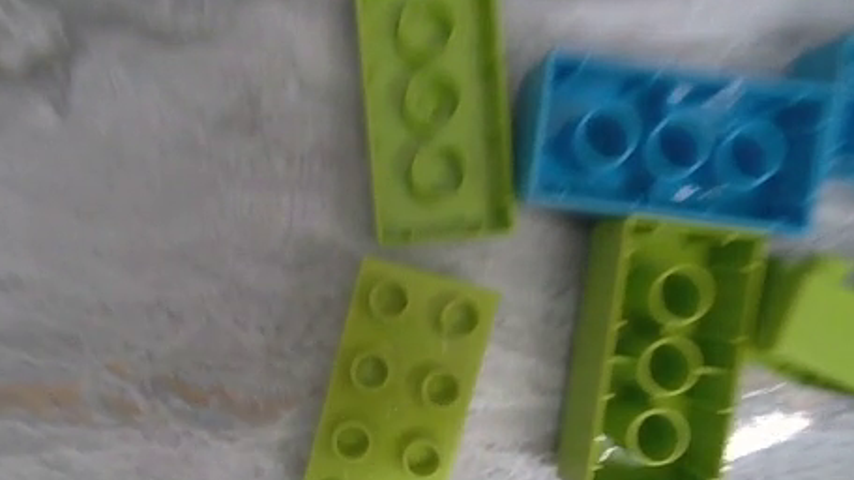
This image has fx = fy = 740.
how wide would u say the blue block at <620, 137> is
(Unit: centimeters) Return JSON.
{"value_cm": 3.1}
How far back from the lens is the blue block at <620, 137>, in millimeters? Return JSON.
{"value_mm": 159}
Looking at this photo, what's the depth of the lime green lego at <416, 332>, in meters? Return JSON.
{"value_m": 0.164}
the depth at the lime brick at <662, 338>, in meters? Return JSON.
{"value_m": 0.162}
